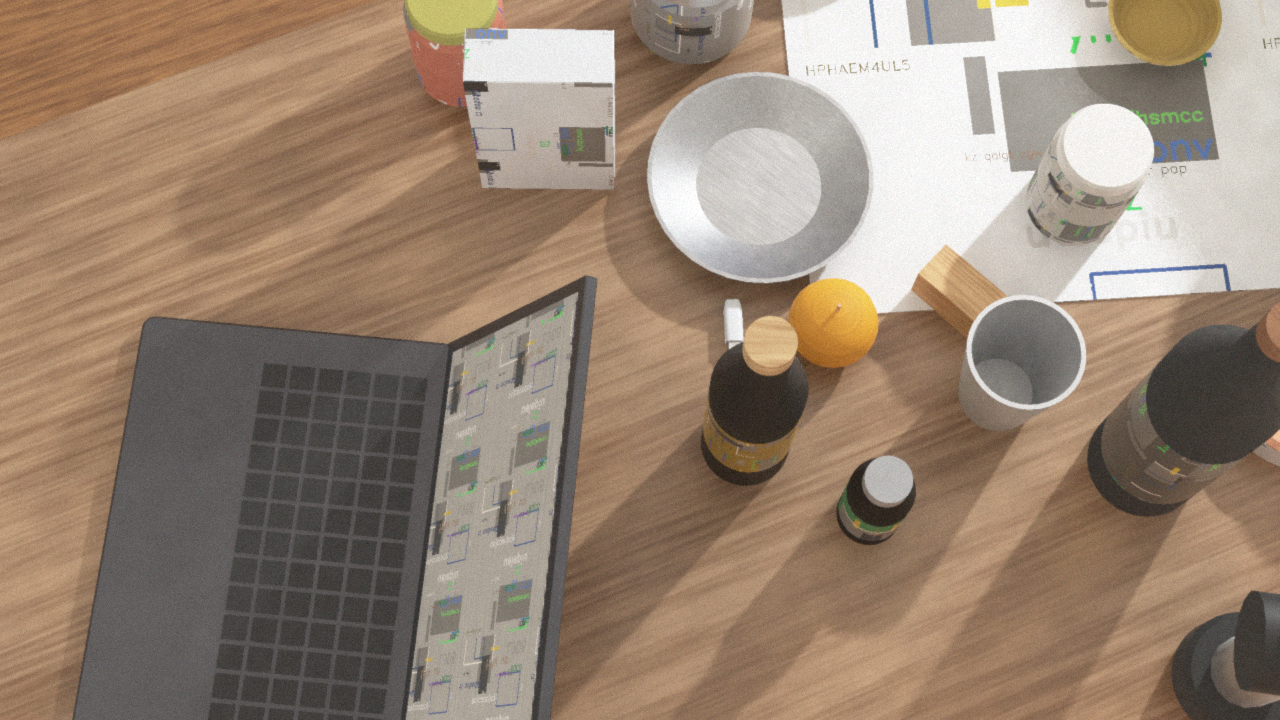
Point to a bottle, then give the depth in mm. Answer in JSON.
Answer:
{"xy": [754, 404], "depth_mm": 1122}

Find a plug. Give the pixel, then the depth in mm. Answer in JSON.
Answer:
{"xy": [733, 322], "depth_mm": 1299}

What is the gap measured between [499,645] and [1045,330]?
413mm

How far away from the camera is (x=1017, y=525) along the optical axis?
127.3 centimetres

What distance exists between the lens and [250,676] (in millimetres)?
1226

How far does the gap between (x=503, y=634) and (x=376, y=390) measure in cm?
23.7

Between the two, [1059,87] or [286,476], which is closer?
[286,476]

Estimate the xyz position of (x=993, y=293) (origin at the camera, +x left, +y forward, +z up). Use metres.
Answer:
(-0.238, 1.280, 0.045)

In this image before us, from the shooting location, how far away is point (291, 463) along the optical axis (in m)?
1.266

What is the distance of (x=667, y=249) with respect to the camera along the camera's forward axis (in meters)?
1.326

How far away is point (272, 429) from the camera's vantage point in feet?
4.176

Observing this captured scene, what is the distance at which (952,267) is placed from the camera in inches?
50.59

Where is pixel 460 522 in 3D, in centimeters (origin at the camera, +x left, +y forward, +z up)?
(11.4, 120.7, -10.3)

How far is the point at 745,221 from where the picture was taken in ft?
4.351

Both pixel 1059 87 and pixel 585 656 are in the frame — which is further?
pixel 1059 87

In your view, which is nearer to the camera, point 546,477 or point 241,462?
point 546,477

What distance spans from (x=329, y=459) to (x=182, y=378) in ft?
0.381

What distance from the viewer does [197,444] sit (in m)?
1.270

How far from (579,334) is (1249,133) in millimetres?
543
